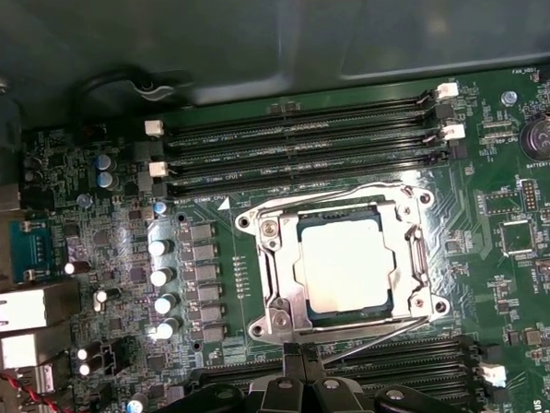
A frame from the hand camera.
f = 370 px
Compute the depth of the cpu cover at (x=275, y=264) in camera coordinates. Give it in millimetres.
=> 182 mm from the camera.
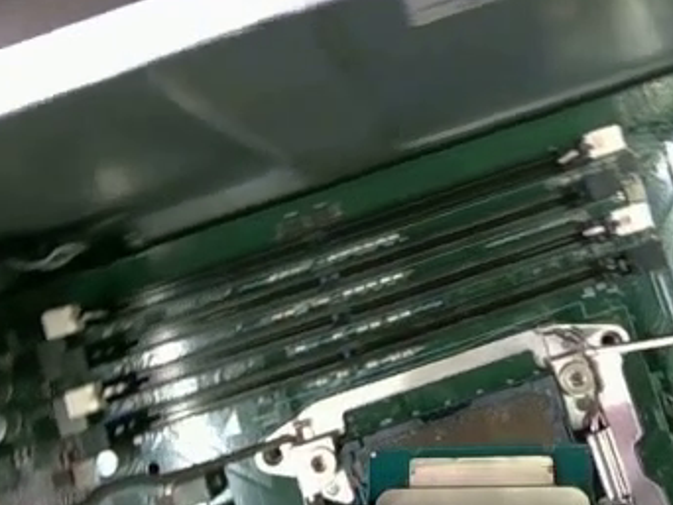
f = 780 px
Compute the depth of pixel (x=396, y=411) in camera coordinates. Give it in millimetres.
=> 206 mm from the camera.
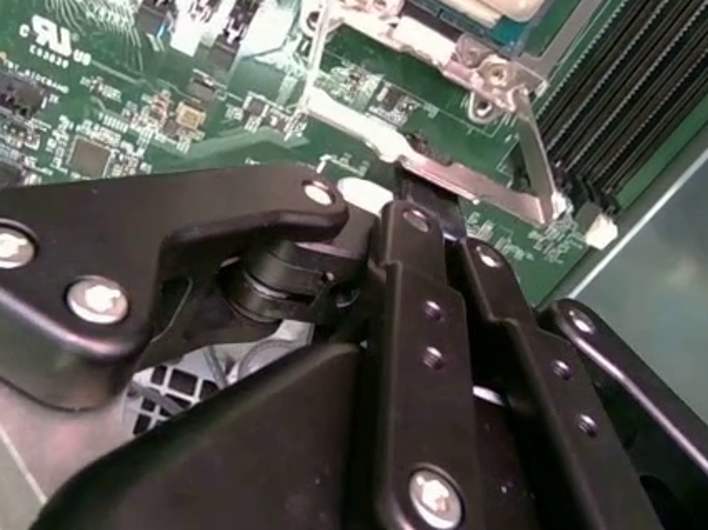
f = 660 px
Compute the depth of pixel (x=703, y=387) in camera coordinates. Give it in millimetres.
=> 169 mm from the camera.
